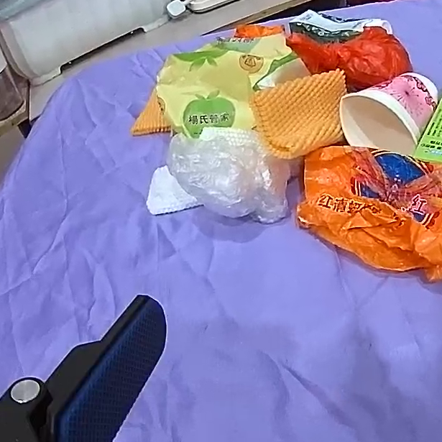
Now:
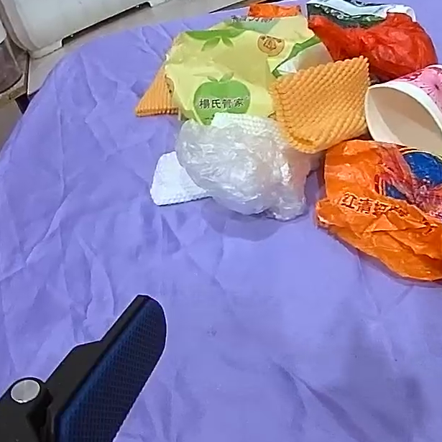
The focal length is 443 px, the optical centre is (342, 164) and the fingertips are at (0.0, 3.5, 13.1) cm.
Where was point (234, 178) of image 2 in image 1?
[219, 184]
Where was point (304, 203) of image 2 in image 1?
[286, 205]
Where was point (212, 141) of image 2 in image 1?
[199, 152]
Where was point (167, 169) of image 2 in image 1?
[161, 182]
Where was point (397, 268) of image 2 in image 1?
[372, 261]
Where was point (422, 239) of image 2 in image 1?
[394, 233]
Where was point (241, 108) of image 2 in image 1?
[227, 123]
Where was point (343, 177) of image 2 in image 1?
[322, 180]
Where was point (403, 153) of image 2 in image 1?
[375, 155]
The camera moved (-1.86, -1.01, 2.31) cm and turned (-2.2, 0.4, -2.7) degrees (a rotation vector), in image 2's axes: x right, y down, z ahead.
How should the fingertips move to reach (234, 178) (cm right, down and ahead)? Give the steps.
Match in image 1: (219, 184)
Lens distortion: small
Corrected for the turn = (219, 184) rotated by (2.2, -0.4, 2.7) degrees = (215, 161)
Shift in x = 215 - 234 = -19 px
Pixels from centre = 215 - 342 = -127 px
Depth = (focal length * move right - pixels from centre * move ahead) / shift = (443 * (-1.86) - (-127) * 2.31) / (-19) = (-823.98 - (-293.37)) / (-19) = -530.61 / (-19) = 27.9 cm
Right of the camera = (x - centre x) * depth / focal length = (234 - 342) * 27.9 / 443 = -6.8 cm
Down from the camera = (y - centre y) * depth / focal length = (178 - 164) * 27.9 / 443 = 0.9 cm
From the fingertips = (right, down, depth) - fingertips = (-6.8, 0.9, 27.9) - (0.0, 3.5, 13.1) = (-6.8, -2.6, 14.8) cm
Between the fingers? no
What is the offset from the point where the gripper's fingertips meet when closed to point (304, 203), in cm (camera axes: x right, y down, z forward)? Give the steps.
Match in image 1: (286, 205)
Lens distortion: small
Corrected for the turn = (286, 205) rotated by (2.2, -0.4, 2.7) degrees = (282, 185)
Shift in x = 282 - 304 = -22 px
Pixels from centre = 282 - 342 = -60 px
Depth = (focal length * move right - pixels from centre * move ahead) / shift = (443 * (-1.86) - (-60) * 2.31) / (-22) = (-823.98 - (-138.6)) / (-22) = -685.38 / (-22) = 31.2 cm
Right of the camera = (x - centre x) * depth / focal length = (304 - 342) * 31.2 / 443 = -2.7 cm
Down from the camera = (y - centre y) * depth / focal length = (203 - 164) * 31.2 / 443 = 2.7 cm
From the fingertips = (right, down, depth) - fingertips = (-2.7, 2.7, 31.2) - (0.0, 3.5, 13.1) = (-2.7, -0.8, 18.1) cm
Between the fingers? no
